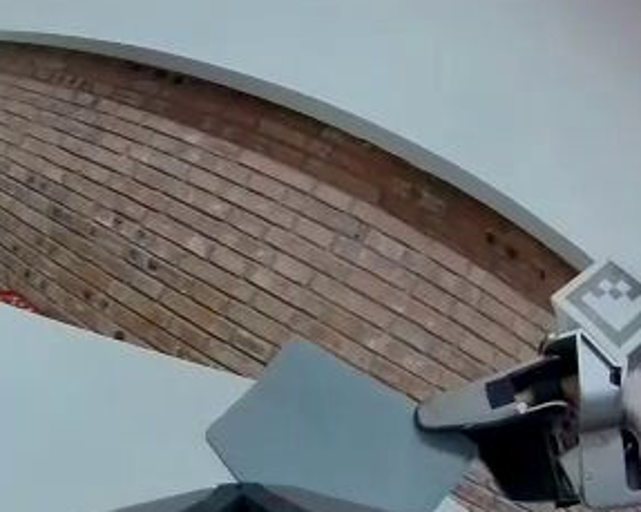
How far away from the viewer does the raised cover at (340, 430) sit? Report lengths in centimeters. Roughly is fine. 26 cm
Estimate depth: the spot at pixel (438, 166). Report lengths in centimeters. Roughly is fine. 89 cm
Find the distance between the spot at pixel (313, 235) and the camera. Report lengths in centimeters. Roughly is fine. 93 cm
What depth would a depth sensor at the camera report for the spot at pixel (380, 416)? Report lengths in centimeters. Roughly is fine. 26 cm
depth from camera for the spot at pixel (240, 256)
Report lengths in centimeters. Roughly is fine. 91 cm
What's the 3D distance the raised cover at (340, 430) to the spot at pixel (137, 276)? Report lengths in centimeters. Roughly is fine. 83 cm
